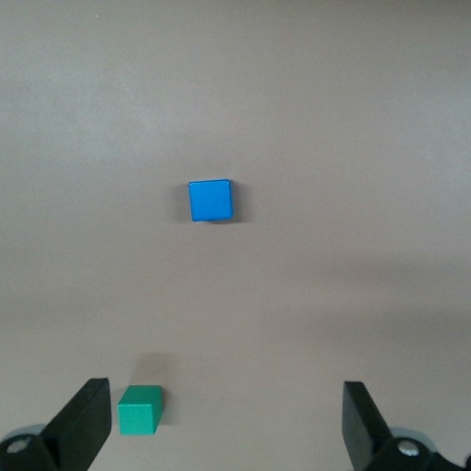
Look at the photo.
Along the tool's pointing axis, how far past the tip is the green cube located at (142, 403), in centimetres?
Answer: About 36.6 cm
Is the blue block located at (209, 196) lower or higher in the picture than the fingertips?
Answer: Higher
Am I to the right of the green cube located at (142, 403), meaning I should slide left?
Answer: Yes
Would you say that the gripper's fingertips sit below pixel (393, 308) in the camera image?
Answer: Yes
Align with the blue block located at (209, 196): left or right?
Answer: Left
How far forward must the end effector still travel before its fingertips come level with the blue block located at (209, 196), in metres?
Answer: About 0.340 m
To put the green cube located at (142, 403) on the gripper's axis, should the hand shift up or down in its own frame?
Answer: Down
